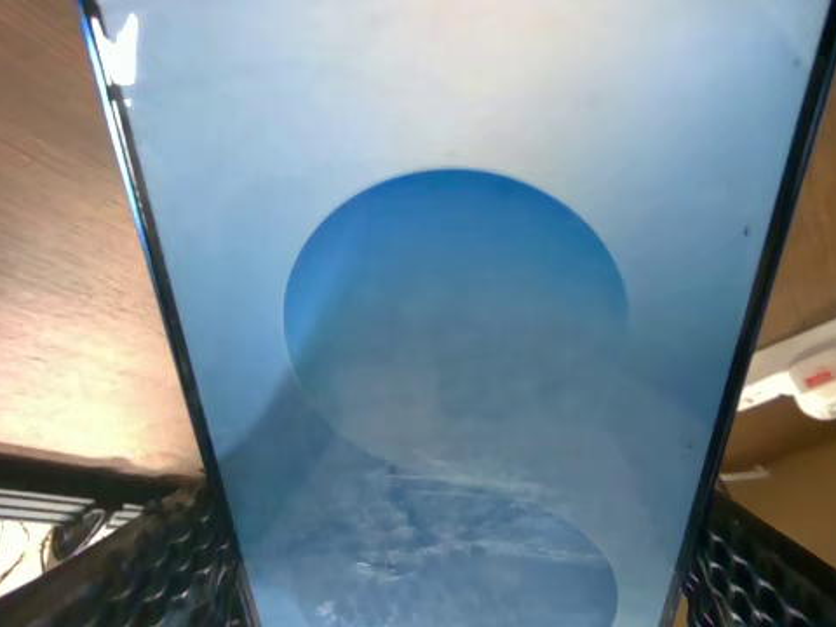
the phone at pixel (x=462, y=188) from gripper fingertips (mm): 56
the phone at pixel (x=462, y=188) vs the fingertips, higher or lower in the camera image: higher
